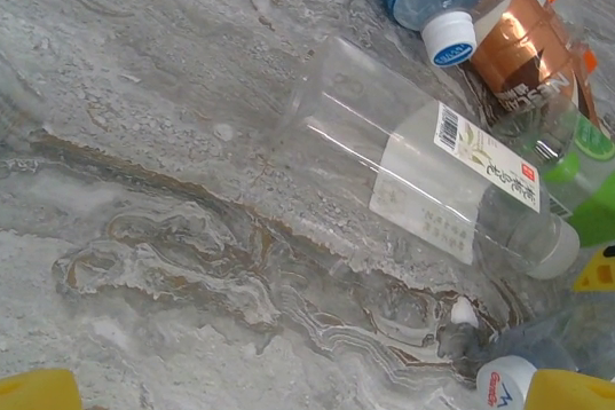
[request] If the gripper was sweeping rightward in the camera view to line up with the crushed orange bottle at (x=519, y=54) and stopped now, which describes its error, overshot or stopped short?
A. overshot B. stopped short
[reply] B.
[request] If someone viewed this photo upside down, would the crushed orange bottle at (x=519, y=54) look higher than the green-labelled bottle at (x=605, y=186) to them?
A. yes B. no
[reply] B.
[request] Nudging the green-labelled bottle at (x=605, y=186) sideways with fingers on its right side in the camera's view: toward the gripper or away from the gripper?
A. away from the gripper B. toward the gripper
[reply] B.
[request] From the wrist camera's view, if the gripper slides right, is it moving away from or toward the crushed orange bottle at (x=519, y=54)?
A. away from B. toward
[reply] B.
